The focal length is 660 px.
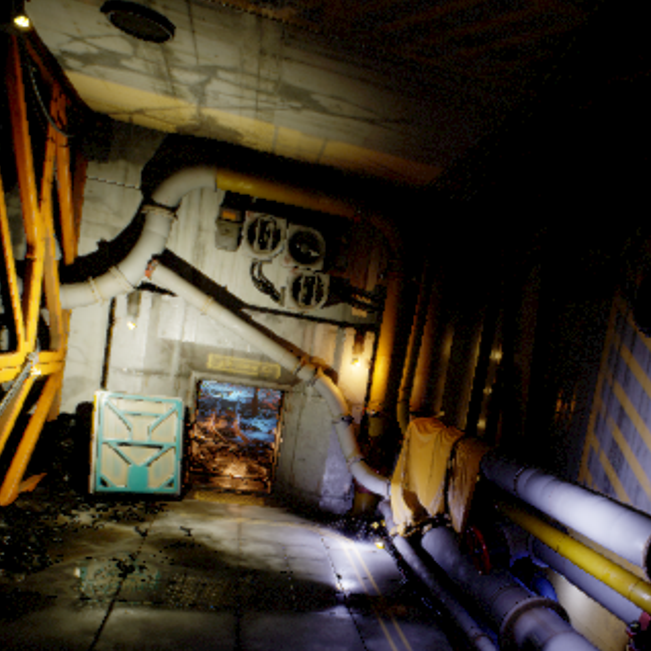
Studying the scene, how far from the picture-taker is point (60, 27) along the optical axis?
10281 millimetres

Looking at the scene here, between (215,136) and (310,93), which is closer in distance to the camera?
(310,93)

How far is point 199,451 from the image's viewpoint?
18.3 metres

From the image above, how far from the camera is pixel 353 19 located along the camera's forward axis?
8.09 meters

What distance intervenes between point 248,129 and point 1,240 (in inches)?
191

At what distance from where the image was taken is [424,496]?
1145cm

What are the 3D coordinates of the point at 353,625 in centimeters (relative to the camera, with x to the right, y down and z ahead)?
(34, 393, 806)

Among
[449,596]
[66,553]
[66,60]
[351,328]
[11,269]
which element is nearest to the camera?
[449,596]

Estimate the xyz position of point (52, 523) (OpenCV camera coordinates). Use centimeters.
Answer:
(-440, 329, 1096)

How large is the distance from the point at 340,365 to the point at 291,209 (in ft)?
11.1

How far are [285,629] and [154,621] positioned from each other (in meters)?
1.53

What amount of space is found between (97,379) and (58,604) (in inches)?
262

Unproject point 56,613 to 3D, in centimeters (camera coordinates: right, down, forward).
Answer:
(-308, 335, 757)

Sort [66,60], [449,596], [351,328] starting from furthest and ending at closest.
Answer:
[351,328], [66,60], [449,596]

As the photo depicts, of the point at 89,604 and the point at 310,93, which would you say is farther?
the point at 310,93

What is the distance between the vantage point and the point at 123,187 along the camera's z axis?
14.1 m

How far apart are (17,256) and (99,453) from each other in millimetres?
4118

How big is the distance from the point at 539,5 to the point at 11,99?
23.2 feet

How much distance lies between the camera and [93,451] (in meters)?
12.8

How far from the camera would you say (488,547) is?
28.2 feet

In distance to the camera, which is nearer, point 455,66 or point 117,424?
point 455,66

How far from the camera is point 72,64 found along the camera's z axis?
457 inches

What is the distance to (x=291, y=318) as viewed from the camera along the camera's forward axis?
14.2 m
